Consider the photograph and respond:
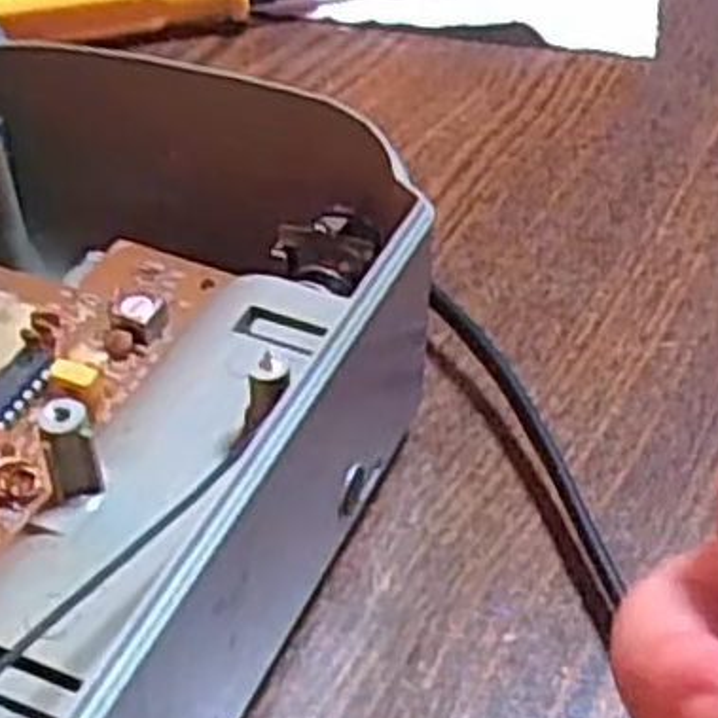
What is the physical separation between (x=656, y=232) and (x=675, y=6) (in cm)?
10.7

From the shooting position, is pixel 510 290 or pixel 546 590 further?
pixel 510 290

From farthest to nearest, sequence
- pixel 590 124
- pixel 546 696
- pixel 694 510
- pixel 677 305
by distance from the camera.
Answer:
pixel 590 124, pixel 677 305, pixel 694 510, pixel 546 696

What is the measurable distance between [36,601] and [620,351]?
136mm

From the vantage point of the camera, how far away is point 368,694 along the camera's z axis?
0.203 metres

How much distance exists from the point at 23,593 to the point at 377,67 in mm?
205

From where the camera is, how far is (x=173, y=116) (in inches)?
9.51

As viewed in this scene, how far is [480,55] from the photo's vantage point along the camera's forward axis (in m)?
0.339

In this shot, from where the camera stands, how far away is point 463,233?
285 millimetres

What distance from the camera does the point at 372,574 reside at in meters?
0.218

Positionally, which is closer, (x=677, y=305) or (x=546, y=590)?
(x=546, y=590)

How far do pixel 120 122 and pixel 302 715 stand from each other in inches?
4.70

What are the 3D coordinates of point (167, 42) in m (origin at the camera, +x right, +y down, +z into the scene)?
(-0.053, -0.088, 0.343)

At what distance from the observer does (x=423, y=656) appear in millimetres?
207

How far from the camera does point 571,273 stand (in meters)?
0.275

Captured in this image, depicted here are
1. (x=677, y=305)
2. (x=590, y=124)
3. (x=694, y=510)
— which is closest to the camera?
(x=694, y=510)

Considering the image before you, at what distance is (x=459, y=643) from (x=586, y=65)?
0.187 meters

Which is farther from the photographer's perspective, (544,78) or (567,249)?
(544,78)

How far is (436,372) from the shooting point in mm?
254

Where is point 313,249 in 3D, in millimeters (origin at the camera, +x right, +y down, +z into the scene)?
(-8, -20, 227)

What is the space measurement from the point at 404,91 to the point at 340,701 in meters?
0.179

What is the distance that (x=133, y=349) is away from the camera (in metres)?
0.224

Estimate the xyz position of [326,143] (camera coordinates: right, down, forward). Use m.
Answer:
(-0.006, -0.040, 0.230)
